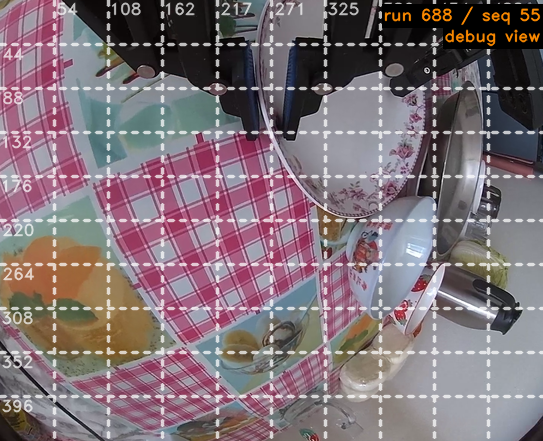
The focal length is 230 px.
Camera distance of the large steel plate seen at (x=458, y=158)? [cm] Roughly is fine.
27 centimetres
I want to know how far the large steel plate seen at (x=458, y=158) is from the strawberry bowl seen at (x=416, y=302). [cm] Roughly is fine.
23 centimetres
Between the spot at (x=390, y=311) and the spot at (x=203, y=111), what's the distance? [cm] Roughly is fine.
22 centimetres
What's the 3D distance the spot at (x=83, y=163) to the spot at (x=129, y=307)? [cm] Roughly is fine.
9 centimetres
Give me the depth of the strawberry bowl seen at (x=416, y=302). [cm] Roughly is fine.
22 centimetres
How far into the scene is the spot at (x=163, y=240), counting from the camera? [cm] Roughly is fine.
12 centimetres
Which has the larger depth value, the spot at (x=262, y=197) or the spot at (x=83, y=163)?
The spot at (x=262, y=197)
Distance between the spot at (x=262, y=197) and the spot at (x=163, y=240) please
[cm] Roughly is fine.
6 centimetres
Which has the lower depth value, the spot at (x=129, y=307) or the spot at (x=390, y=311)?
The spot at (x=129, y=307)
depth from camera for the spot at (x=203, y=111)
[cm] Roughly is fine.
11 centimetres
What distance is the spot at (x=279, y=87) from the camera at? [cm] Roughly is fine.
11 centimetres
